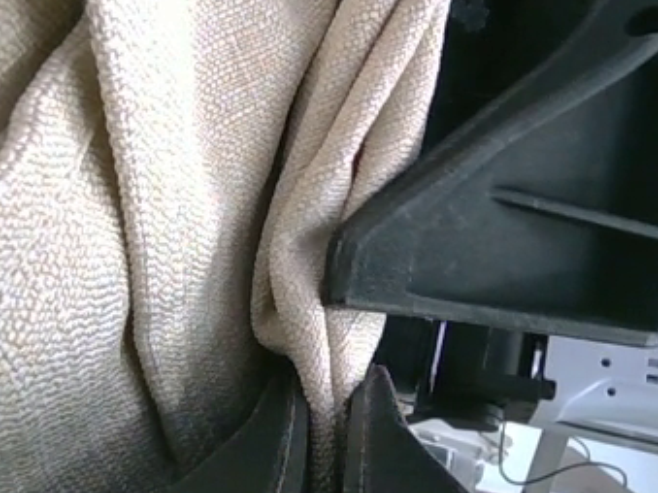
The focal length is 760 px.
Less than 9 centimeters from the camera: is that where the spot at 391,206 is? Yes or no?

no

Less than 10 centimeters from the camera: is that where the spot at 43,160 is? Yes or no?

yes

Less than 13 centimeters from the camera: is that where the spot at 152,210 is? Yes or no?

yes

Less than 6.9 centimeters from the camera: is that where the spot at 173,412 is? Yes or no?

no

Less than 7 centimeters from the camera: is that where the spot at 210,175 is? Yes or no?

no

